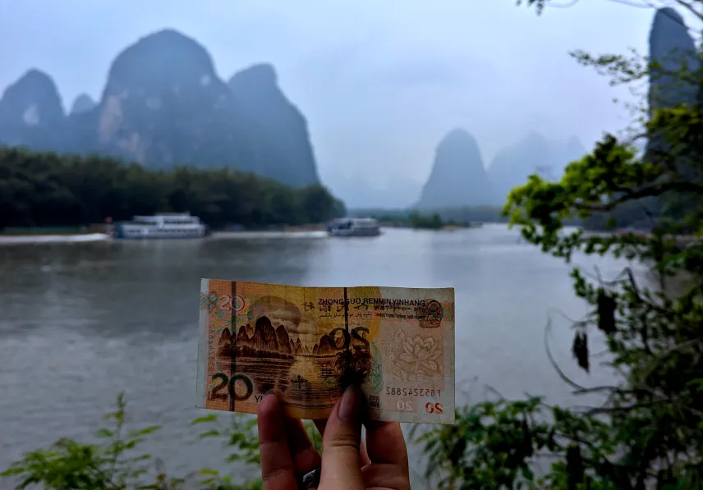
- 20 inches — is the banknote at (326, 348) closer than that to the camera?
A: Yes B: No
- A
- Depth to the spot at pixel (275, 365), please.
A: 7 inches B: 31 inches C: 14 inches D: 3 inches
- C
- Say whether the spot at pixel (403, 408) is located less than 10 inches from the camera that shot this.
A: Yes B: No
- B
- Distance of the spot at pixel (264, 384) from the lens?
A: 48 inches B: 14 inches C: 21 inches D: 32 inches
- B
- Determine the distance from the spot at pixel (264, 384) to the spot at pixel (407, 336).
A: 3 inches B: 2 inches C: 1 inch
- A
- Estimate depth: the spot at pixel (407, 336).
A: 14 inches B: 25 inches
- A
